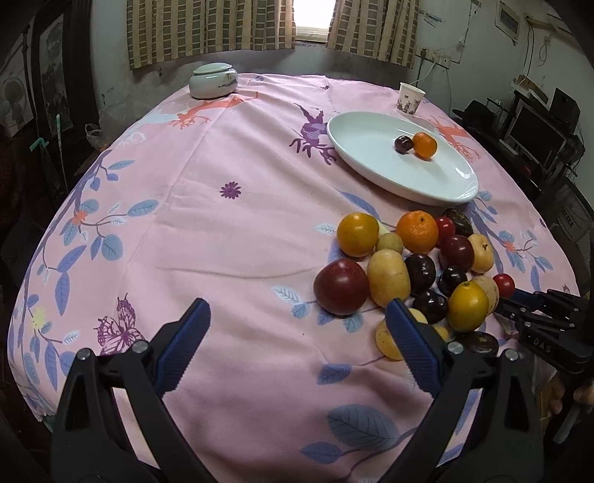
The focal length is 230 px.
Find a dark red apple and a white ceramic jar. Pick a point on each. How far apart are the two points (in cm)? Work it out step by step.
Dark red apple: pixel (341, 287), depth ≈ 15.0 cm
White ceramic jar: pixel (211, 81), depth ≈ 45.1 cm
Gap across the image ≈ 49.1 cm
Depth gap = 45.1 − 15.0 = 30.1 cm
Total distance = √(gap across the image² + depth gap²) = √(49.1² + 30.1²) = 57.6 cm
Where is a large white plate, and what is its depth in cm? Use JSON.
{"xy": [444, 180], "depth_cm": 30.0}
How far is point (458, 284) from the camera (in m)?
0.161
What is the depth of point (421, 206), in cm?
25.8
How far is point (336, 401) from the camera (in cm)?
11.3
